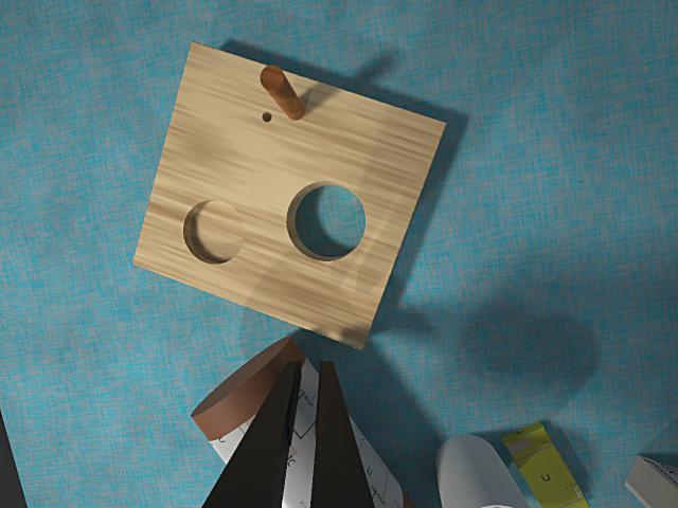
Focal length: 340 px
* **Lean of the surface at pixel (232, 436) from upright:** 83°
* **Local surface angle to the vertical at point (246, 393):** 66°
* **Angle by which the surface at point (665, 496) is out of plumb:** 0°
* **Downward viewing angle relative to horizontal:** 82°
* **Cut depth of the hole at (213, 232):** 0.8 cm
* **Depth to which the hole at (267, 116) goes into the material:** 0.5 cm
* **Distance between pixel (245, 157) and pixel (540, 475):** 25.9 cm
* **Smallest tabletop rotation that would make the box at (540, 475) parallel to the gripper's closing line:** 59°
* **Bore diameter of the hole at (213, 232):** 3.8 cm
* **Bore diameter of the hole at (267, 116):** 0.6 cm
